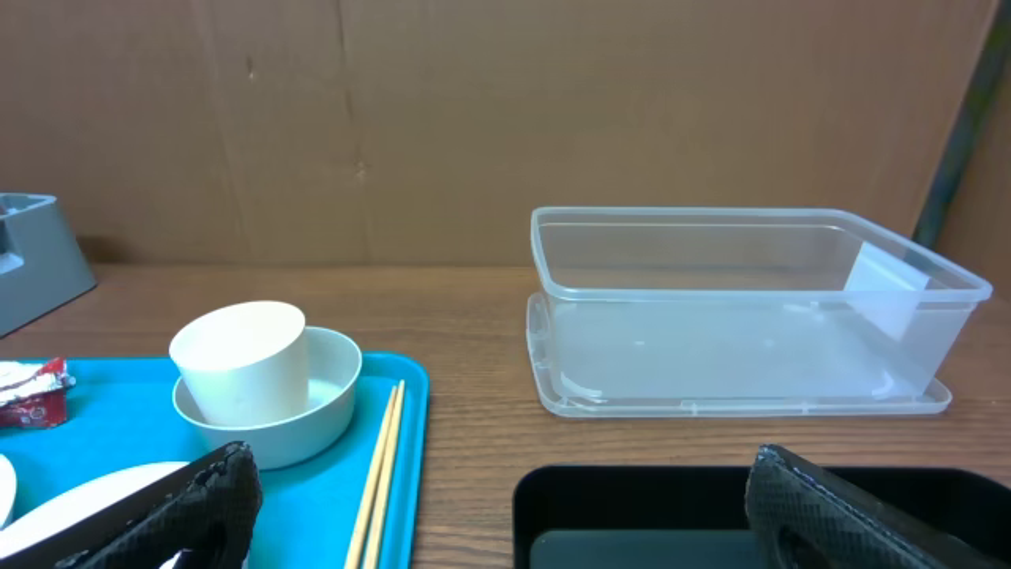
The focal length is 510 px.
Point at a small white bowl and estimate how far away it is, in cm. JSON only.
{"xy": [286, 441], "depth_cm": 32.0}
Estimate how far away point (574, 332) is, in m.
0.36
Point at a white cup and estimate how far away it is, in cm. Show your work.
Position in the image: (237, 350)
Edge pixels: (234, 305), (246, 426)
Span in the image = √((246 − 234)² + (426 − 305)²) = 122 px
Actual span ≈ 8.0 cm
Distance = focal length × actual span / span in the image = 510 × 8.0 / 122 = 33.4 cm
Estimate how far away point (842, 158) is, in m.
0.59
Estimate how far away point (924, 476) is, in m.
0.28
